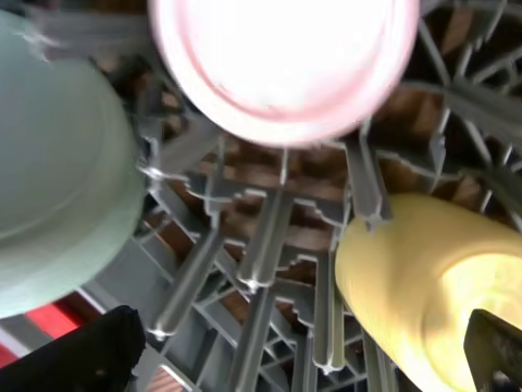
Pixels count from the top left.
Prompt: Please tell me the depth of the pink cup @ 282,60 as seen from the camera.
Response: 0.073 m

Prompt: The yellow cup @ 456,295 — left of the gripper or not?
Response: no

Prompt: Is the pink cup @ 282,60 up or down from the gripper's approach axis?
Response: up

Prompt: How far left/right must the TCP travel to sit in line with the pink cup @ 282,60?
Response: 0.004 m to the left

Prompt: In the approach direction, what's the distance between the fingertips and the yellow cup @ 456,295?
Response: 0.020 m

